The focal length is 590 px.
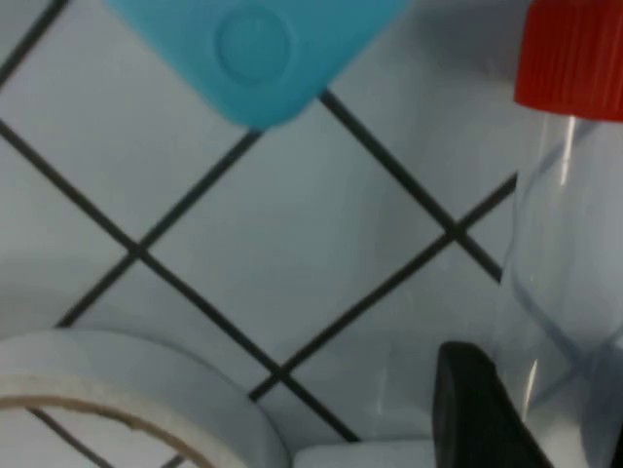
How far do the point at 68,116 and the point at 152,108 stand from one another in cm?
1.6

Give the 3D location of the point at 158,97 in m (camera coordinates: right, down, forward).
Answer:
(-0.028, -0.026, 0.108)

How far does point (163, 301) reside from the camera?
0.394ft

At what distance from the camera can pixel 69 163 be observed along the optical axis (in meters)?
0.114

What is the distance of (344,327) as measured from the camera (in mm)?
117

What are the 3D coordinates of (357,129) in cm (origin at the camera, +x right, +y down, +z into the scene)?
(0.8, -2.0, 10.5)

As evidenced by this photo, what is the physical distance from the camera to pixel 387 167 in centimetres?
10.6

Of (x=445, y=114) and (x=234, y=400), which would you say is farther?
(x=234, y=400)

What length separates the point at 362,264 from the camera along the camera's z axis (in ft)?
0.370

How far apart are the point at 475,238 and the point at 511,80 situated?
0.028m

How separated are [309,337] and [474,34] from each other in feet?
0.209

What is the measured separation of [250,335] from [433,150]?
0.169ft

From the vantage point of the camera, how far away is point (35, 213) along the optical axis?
4.62 inches

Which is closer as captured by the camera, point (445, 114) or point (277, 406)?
point (445, 114)

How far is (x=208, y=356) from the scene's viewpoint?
0.403 feet

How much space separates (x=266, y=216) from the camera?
112 mm

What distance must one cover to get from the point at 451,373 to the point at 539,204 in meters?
0.032

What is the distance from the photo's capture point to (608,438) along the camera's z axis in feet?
0.362

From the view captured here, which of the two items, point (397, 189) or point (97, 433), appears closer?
point (397, 189)

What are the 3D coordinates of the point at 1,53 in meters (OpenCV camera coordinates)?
(-0.057, -0.034, 0.110)

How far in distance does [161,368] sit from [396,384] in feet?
0.156
